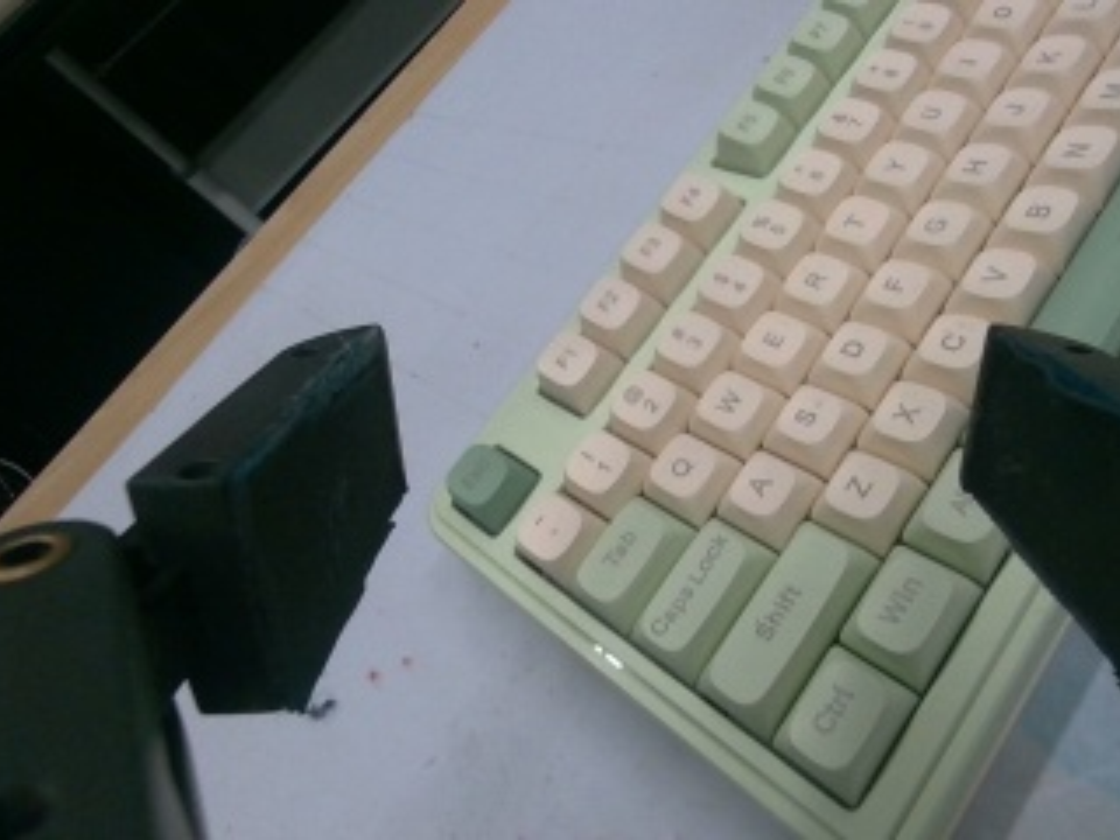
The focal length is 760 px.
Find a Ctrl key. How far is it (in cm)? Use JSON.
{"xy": [852, 708], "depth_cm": 13.4}
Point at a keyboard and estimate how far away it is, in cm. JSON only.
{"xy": [985, 162], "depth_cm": 18.0}
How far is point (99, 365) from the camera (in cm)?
149.0
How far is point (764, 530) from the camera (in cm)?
15.9
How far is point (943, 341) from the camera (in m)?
0.16
